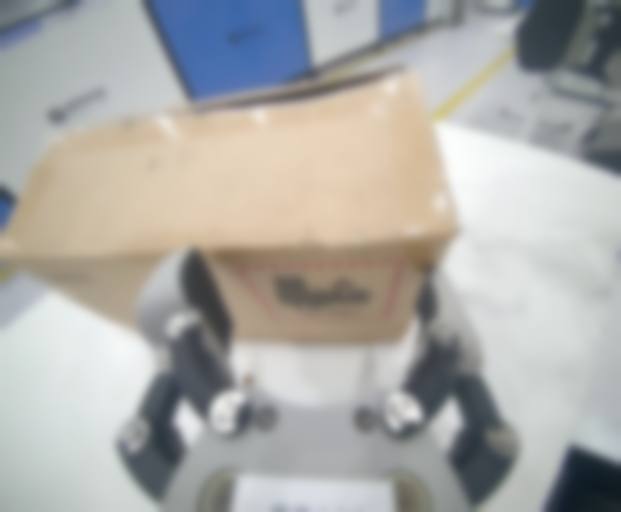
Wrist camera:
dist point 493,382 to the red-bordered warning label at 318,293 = 18.5 cm
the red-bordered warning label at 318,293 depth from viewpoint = 14.3 cm
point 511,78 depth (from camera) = 208.1 cm
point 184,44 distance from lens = 172.5 cm
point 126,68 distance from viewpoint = 155.1 cm
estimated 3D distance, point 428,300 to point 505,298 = 20.3 cm
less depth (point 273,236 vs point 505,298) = point 273,236
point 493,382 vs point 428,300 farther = point 493,382
